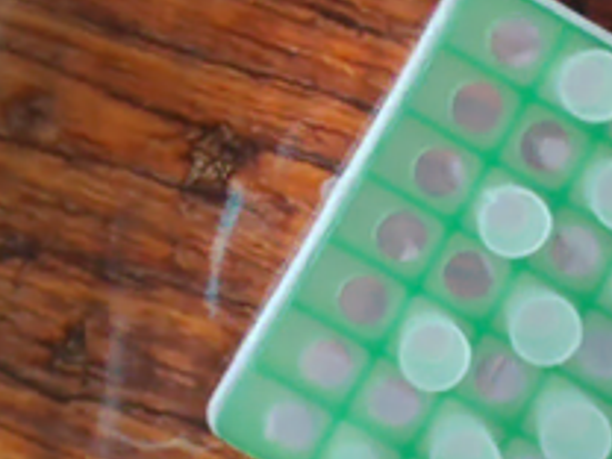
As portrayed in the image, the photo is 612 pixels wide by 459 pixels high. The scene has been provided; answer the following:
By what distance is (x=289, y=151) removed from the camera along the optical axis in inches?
16.94

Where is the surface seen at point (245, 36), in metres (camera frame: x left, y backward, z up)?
(0.019, -0.425, 0.062)

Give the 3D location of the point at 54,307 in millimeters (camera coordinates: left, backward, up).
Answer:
(82, -440, -25)

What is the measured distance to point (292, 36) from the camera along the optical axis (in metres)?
0.425

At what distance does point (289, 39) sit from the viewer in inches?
16.73

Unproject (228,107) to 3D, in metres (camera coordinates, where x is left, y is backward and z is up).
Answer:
(0.025, -0.429, 0.039)

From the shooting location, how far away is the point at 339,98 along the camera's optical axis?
0.427 m

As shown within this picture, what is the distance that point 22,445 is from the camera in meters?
0.447

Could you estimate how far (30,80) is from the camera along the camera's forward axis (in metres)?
0.430

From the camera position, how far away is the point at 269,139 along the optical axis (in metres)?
0.430

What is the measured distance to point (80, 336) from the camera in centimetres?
44.1

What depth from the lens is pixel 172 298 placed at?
1.438 feet
